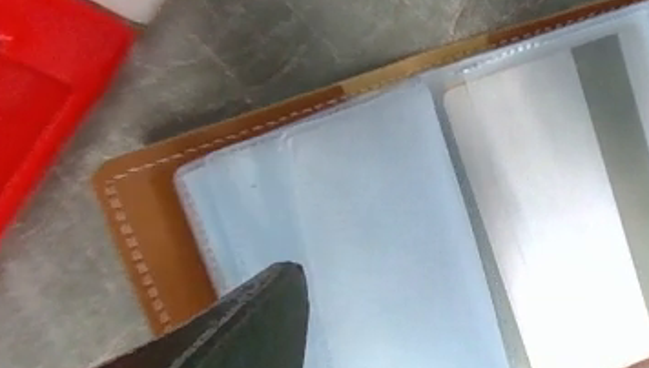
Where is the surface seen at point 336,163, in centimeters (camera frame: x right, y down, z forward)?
(0.3, -0.5, 17.5)

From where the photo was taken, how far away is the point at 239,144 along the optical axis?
0.17m

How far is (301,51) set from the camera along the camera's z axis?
201mm

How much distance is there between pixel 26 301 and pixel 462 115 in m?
0.12

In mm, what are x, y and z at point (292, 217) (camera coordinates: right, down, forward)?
(-6, 7, 174)

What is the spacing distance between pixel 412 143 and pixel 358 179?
0.62 inches

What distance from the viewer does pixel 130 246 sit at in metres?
0.19

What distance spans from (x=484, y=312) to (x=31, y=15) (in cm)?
11.3

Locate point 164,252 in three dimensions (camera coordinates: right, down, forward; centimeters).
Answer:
(-3.4, 1.5, 18.6)

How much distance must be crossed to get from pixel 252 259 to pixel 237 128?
1.37 inches

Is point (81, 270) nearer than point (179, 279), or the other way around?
point (179, 279)

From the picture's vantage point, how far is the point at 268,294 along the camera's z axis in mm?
131

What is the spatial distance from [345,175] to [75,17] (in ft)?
0.20

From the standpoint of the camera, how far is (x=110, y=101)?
0.20 meters

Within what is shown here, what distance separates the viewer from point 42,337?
0.21m

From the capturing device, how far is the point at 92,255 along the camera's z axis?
0.682 feet

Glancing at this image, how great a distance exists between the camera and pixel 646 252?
0.657 feet

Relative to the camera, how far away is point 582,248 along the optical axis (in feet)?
0.65

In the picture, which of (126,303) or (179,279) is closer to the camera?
(179,279)
